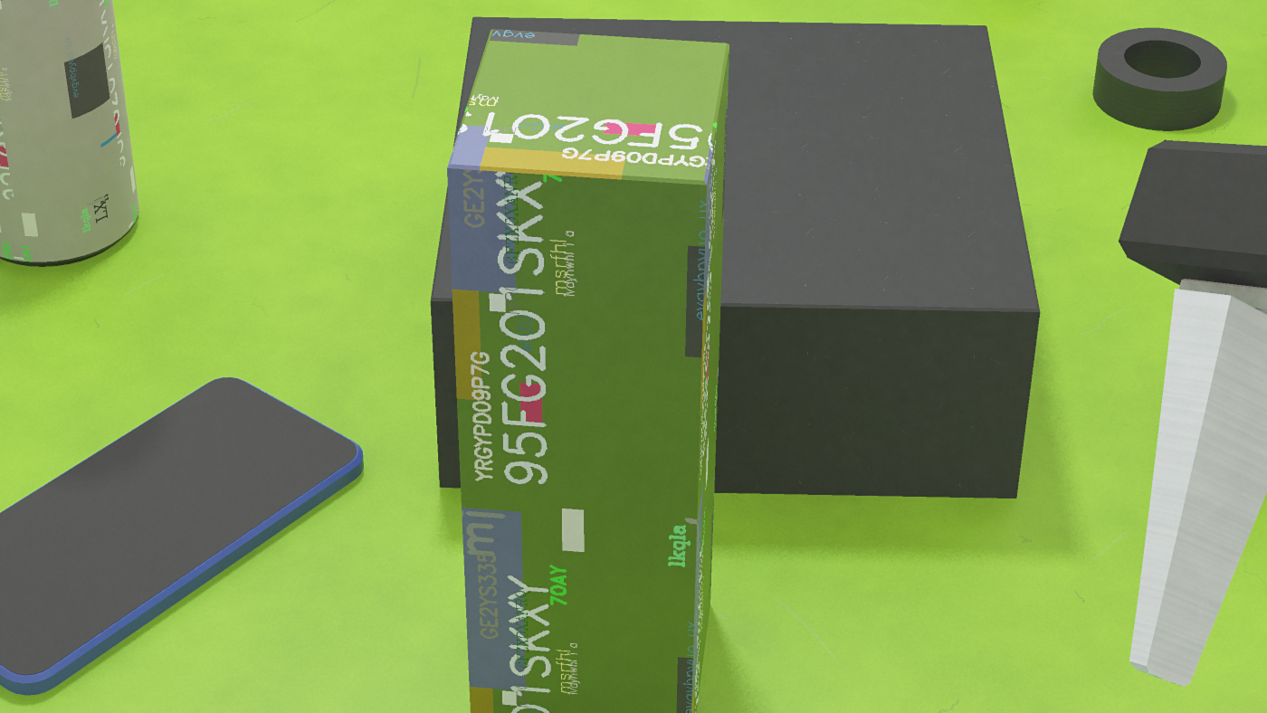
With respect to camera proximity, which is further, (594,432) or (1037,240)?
(1037,240)

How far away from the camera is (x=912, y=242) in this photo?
33.23 inches

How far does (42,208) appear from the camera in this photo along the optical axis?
37.32 inches

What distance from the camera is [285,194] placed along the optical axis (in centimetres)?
101.1

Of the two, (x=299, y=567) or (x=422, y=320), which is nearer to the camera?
(x=299, y=567)

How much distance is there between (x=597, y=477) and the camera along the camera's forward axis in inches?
27.45

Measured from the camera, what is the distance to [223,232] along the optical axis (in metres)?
0.988

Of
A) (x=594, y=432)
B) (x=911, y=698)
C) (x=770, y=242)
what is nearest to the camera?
(x=594, y=432)

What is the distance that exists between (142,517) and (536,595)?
17.5 cm

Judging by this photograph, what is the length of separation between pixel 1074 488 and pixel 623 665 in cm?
20.5

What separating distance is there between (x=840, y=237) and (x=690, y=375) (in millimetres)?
187

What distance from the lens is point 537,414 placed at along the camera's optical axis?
68.6 centimetres

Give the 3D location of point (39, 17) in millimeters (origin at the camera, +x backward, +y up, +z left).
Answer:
(-903, 121, 212)

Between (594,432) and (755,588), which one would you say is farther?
(755,588)

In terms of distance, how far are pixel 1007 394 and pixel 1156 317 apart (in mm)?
137

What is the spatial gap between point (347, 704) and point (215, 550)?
0.079m

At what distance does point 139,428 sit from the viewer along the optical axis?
875 millimetres

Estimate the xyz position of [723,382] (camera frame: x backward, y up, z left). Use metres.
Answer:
(-0.833, -0.008, -0.030)

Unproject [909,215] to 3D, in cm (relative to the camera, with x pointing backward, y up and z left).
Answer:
(-85.7, 4.8, -9.3)

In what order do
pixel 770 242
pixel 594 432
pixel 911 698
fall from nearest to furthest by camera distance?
pixel 594 432 → pixel 911 698 → pixel 770 242

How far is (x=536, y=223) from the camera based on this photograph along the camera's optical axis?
649 mm

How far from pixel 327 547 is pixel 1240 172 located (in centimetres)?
34.8

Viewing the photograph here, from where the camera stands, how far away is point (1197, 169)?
63.3cm
